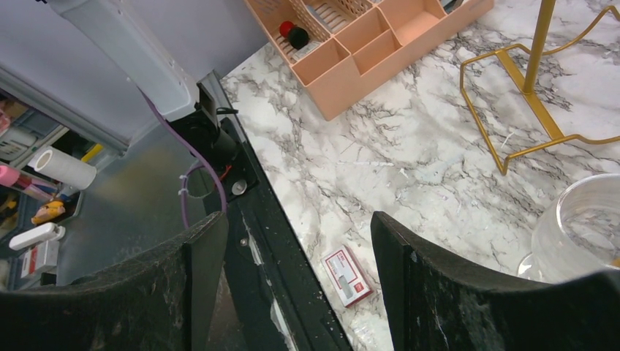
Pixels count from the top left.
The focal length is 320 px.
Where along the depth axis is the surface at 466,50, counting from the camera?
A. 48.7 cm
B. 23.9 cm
A
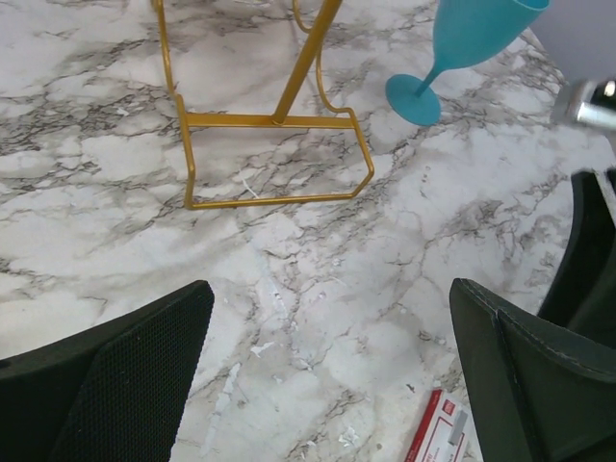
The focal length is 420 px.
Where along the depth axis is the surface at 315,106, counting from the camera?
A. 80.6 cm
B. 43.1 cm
B
